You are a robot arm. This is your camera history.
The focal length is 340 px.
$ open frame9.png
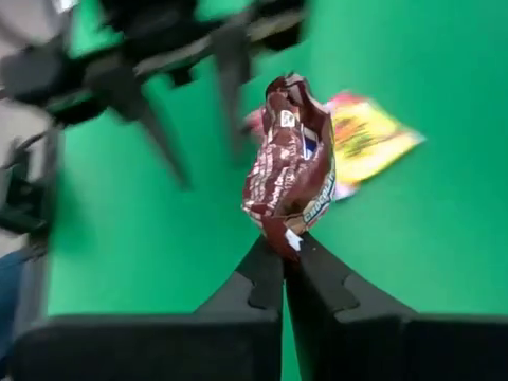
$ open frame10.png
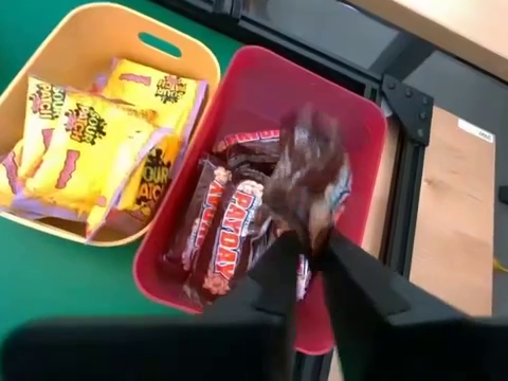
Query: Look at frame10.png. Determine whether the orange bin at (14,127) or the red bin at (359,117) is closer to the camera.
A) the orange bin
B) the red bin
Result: A
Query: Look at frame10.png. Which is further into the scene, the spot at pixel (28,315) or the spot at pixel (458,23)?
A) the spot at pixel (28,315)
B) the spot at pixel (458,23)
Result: B
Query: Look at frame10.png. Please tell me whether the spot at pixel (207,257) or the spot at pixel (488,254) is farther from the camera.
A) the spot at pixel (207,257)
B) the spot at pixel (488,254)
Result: B
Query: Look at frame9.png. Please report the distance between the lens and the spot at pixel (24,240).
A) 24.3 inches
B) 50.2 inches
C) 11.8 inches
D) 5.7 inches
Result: C
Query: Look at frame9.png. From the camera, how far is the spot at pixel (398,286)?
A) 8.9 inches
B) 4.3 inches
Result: A
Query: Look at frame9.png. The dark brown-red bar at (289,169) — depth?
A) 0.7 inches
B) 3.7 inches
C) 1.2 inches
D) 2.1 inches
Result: B
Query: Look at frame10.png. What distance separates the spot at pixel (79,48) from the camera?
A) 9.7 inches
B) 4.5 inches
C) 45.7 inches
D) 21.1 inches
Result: A
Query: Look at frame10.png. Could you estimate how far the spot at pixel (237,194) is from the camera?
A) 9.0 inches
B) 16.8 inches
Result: A
